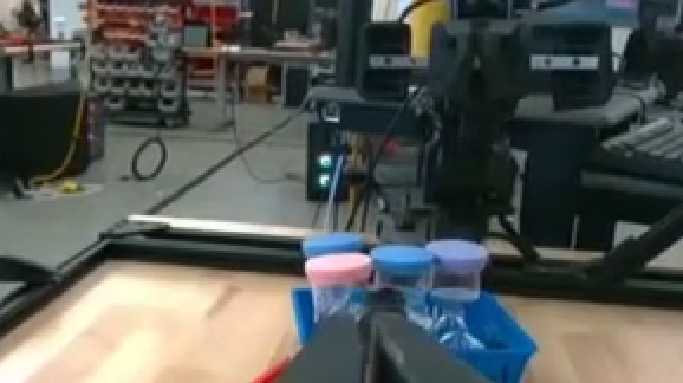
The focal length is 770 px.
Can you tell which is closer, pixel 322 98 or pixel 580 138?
pixel 580 138

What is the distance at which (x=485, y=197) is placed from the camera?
0.754 m

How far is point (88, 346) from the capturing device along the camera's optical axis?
0.585 m

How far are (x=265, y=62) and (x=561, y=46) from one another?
489.8cm

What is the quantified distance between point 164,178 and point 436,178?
3981 millimetres

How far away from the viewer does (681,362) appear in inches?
24.65

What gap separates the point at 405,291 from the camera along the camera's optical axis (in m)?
0.508

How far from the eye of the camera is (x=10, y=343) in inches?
22.84

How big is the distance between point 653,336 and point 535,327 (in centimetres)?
10.0

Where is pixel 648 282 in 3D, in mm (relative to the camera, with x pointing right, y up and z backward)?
(298, -89, -761)

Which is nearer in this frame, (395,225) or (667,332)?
(667,332)

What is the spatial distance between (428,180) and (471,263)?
0.230 metres

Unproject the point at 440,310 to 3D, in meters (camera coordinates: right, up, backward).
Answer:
(0.068, -0.083, -0.534)

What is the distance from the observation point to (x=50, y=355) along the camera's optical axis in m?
0.563

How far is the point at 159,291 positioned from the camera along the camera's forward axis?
0.708m

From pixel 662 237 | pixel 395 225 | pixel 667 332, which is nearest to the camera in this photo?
pixel 667 332

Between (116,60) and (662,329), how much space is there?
509.0 centimetres

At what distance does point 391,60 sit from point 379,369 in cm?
112.4

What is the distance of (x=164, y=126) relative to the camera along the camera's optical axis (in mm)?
5632

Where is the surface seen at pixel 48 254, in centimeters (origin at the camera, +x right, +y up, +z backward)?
(-127.9, -27.3, -325.5)

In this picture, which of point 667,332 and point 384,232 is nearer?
point 667,332

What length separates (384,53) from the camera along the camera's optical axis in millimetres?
1192

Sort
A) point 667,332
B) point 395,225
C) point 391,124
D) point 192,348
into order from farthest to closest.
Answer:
1. point 391,124
2. point 395,225
3. point 667,332
4. point 192,348
